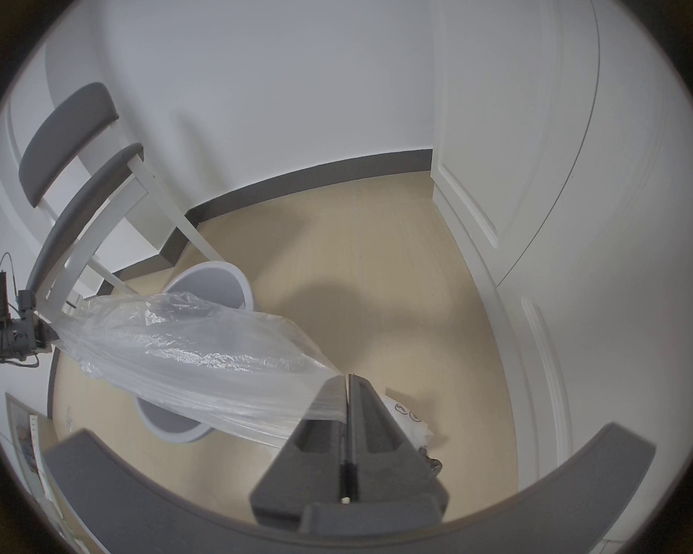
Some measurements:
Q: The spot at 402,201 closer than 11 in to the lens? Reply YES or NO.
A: NO.
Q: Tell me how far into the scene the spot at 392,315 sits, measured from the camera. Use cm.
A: ~39.2 cm.
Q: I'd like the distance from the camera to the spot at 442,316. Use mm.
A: ~370 mm.
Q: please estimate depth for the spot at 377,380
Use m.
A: ~0.325 m.
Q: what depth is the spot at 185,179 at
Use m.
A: ~0.623 m.
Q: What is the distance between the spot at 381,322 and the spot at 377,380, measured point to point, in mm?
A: ~118 mm.
